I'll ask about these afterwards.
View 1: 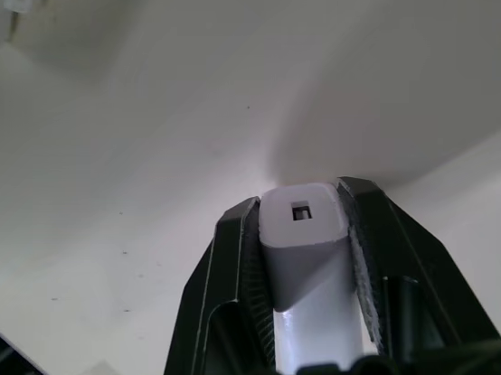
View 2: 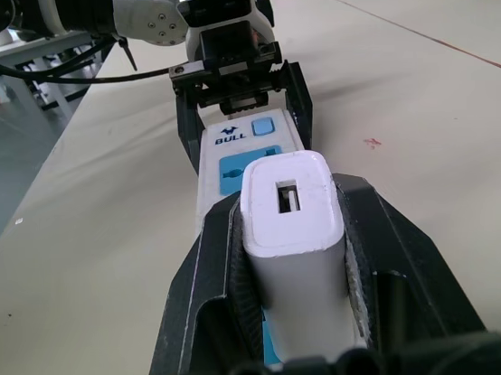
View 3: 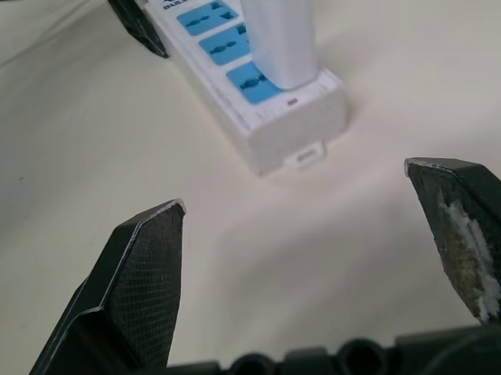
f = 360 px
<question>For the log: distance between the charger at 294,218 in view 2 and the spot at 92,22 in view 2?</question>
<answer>263 mm</answer>
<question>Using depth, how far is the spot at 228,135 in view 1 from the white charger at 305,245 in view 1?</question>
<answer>43 mm</answer>
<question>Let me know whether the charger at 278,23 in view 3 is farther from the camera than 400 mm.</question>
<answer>no</answer>
